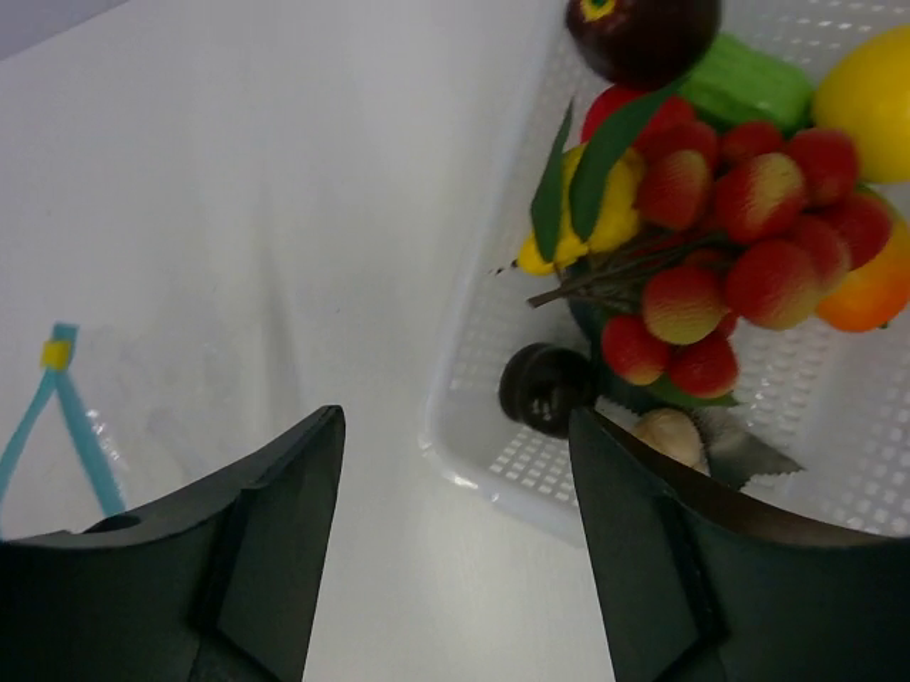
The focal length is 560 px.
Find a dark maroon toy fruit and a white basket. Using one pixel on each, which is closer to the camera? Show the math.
Dark maroon toy fruit: at (640, 43), depth ≈ 28.6 cm
White basket: at (822, 391), depth ≈ 34.9 cm
Depths: 28.6 < 34.9
Closer to the camera: dark maroon toy fruit
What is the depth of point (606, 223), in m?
0.298
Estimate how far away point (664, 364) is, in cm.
29.6
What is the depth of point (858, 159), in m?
0.256
